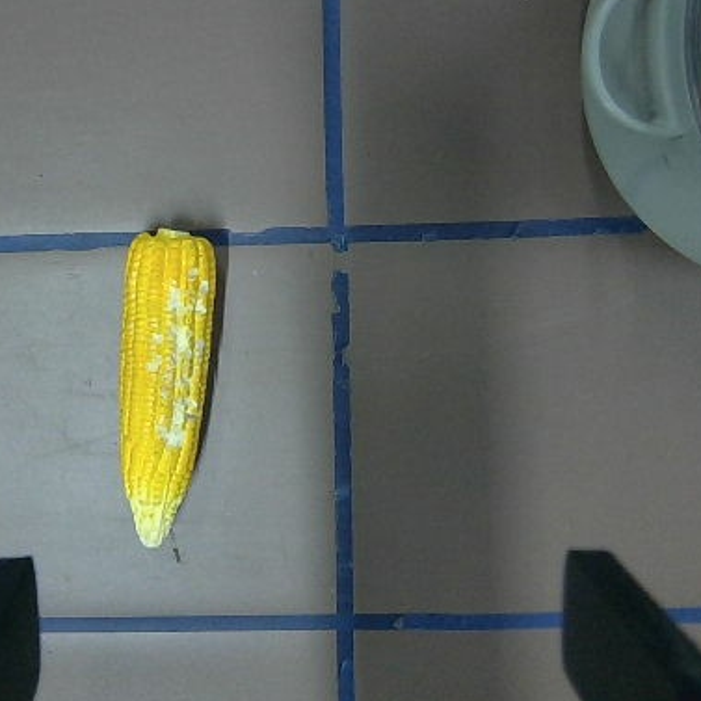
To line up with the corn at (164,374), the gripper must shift left.
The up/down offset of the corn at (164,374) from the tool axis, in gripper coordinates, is 4 cm down.
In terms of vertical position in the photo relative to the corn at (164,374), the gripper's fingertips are further down.
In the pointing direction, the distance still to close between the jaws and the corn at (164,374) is 30 cm.
